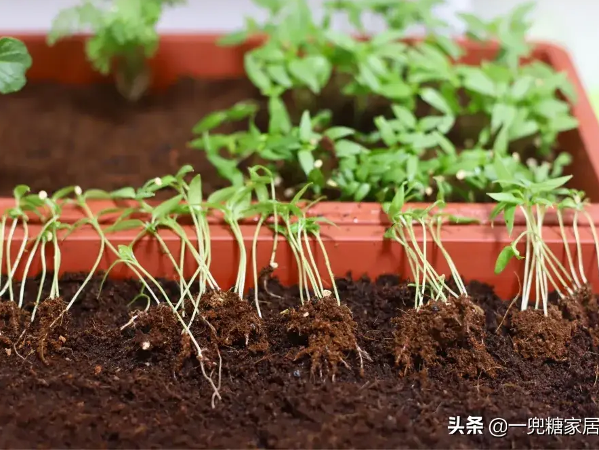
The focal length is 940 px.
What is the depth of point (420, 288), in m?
0.49
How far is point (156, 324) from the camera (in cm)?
46.3
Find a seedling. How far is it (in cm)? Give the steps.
Position in the image: (534, 236)
Edge pixels: (500, 160), (562, 296)
Apparent span = sqrt((562 - 500)**2 + (296 - 160)**2) = 149 px
Physical span ~ 7.7 cm
Distance = focal length * physical span / apparent span = 940 * 7.7 / 149 = 48.6 cm
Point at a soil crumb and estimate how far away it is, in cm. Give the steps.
Position in the image: (444, 338)
Edge pixels: (394, 335), (483, 341)
Apparent span = sqrt((483 - 394)**2 + (341 - 335)**2) = 89 px
Physical span ~ 4.4 cm
Distance = focal length * physical span / apparent span = 940 * 4.4 / 89 = 46.5 cm
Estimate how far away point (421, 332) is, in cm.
45.8
